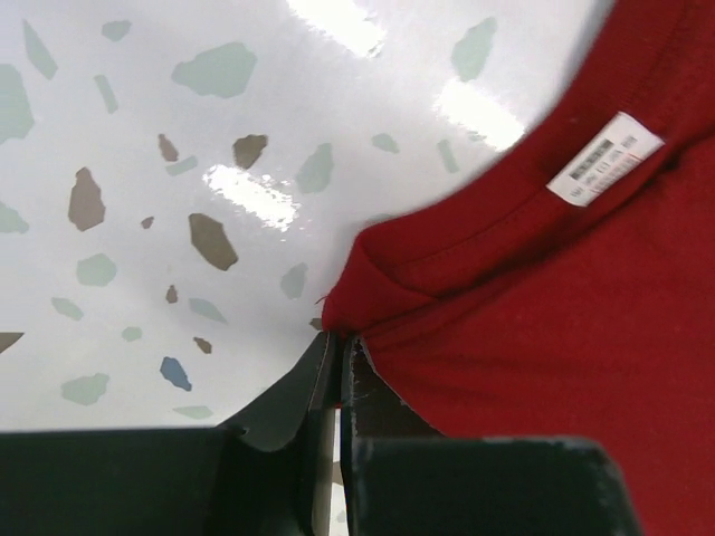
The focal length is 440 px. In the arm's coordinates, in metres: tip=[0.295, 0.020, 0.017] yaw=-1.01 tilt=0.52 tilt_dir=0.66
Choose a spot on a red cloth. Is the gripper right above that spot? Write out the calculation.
Red cloth: pixel (469, 335)
Going straight down, the gripper lands at: (342, 335)
Offset right in the image ≈ 0.043 m
Offset up in the image ≈ 0.003 m
Image right, in the arm's axes = (cos(yaw), sin(yaw)) = (cos(-1.01), sin(-1.01)) = (0.532, -0.847)
Image up, in the arm's axes = (-sin(yaw), cos(yaw)) = (0.847, 0.532)
Move = offset right × image right + offset up × image up = 0.043 × (0.532, -0.847) + 0.003 × (0.847, 0.532) = (0.025, -0.035) m
New position = tip + move = (0.295, 0.020) + (0.025, -0.035) = (0.320, -0.015) m
Length of the move = √(0.025² + (-0.035)²) = 0.043 m
Lined up (within 0.02 m)? 0.043 ≥ 0.02, so no
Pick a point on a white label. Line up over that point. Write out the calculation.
White label: pixel (603, 156)
Going straight down, the gripper lands at: (342, 335)
Offset right in the image ≈ 0.076 m
Offset up in the image ≈ 0.063 m
Image right, in the arm's axes = (cos(yaw), sin(yaw)) = (cos(-1.01), sin(-1.01)) = (0.532, -0.847)
Image up, in the arm's axes = (-sin(yaw), cos(yaw)) = (0.847, 0.532)
Move = offset right × image right + offset up × image up = 0.076 × (0.532, -0.847) + 0.063 × (0.847, 0.532) = (0.094, -0.031) m
New position = tip + move = (0.295, 0.020) + (0.094, -0.031) = (0.389, -0.011) m
Length of the move = √(0.094² + (-0.031)²) = 0.099 m
Lined up to begin with (within 0.02 m)? 0.099 ≥ 0.02, so no
